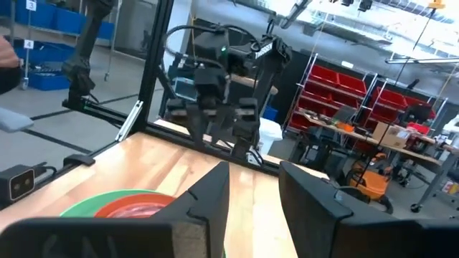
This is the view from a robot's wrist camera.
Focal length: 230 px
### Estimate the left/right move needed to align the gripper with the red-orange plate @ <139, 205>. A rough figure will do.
6 in to the left

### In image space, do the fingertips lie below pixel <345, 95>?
yes

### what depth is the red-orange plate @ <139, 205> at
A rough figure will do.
15 in

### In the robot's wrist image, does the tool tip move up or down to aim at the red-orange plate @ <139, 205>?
down

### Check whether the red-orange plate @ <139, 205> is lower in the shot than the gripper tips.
yes

